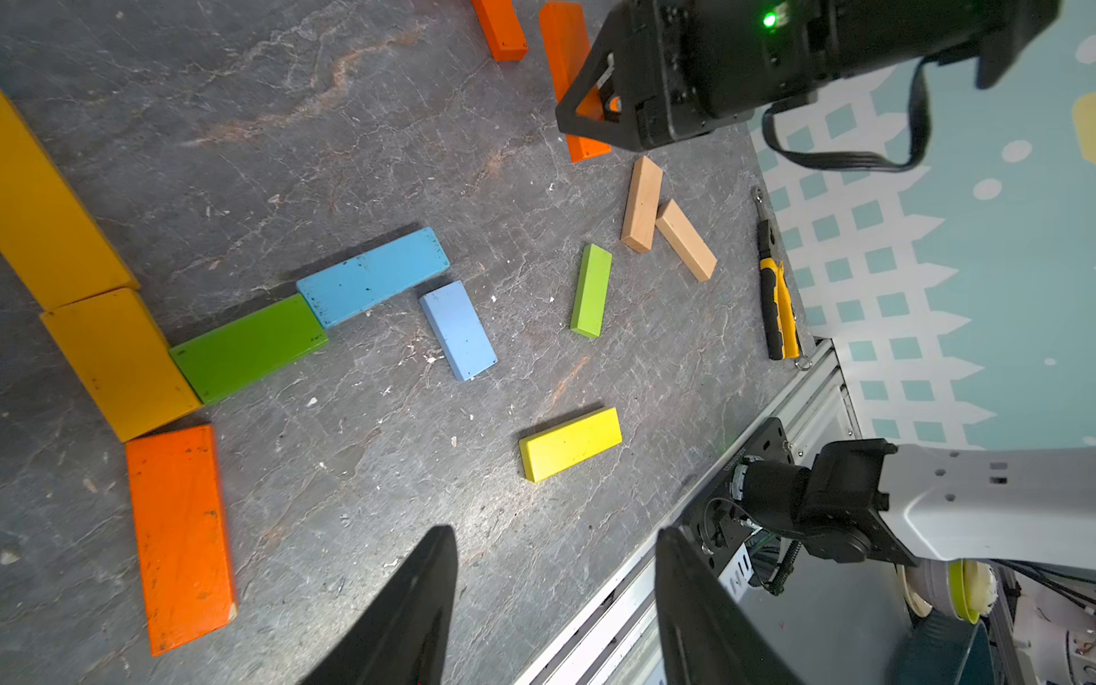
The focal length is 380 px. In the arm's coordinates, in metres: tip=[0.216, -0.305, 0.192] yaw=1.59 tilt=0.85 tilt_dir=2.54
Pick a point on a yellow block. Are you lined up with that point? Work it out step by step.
Yellow block: at (580, 438)
Going straight down, the gripper lands at: (397, 466)
Offset right in the image ≈ 0.132 m
Offset up in the image ≈ 0.011 m
Image right, in the arm's axes = (cos(yaw), sin(yaw)) = (cos(1.59), sin(1.59)) = (-0.019, 1.000)
Image up, in the arm's axes = (-sin(yaw), cos(yaw)) = (-1.000, -0.019)
Move = offset right × image right + offset up × image up = 0.132 × (-0.019, 1.000) + 0.011 × (-1.000, -0.019) = (-0.014, 0.132) m
New position = tip + move = (0.216, -0.305) + (-0.014, 0.132) = (0.202, -0.173) m
Length of the move = √((-0.014)² + 0.132²) = 0.133 m
Lined up (within 0.02 m)? 0.133 ≥ 0.02, so no
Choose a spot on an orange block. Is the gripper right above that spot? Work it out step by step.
Orange block: at (180, 526)
Going straight down, the gripper lands at: (397, 466)
Offset right in the image ≈ -0.095 m
Offset up in the image ≈ -0.016 m
Image right, in the arm's axes = (cos(yaw), sin(yaw)) = (cos(1.59), sin(1.59)) = (-0.019, 1.000)
Image up, in the arm's axes = (-sin(yaw), cos(yaw)) = (-1.000, -0.019)
Move = offset right × image right + offset up × image up = -0.095 × (-0.019, 1.000) + (-0.016) × (-1.000, -0.019) = (0.018, -0.095) m
New position = tip + move = (0.216, -0.305) + (0.018, -0.095) = (0.234, -0.400) m
Length of the move = √(0.018² + (-0.095)²) = 0.097 m
Lined up (within 0.02 m)? 0.097 ≥ 0.02, so no
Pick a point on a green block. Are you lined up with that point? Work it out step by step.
Green block: at (264, 341)
Going straight down, the gripper lands at: (397, 466)
Offset right in the image ≈ -0.073 m
Offset up in the image ≈ 0.066 m
Image right, in the arm's axes = (cos(yaw), sin(yaw)) = (cos(1.59), sin(1.59)) = (-0.019, 1.000)
Image up, in the arm's axes = (-sin(yaw), cos(yaw)) = (-1.000, -0.019)
Move = offset right × image right + offset up × image up = -0.073 × (-0.019, 1.000) + 0.066 × (-1.000, -0.019) = (-0.065, -0.074) m
New position = tip + move = (0.216, -0.305) + (-0.065, -0.074) = (0.151, -0.379) m
Length of the move = √((-0.065)² + (-0.074)²) = 0.098 m
Lined up (within 0.02 m)? 0.098 ≥ 0.02, so no
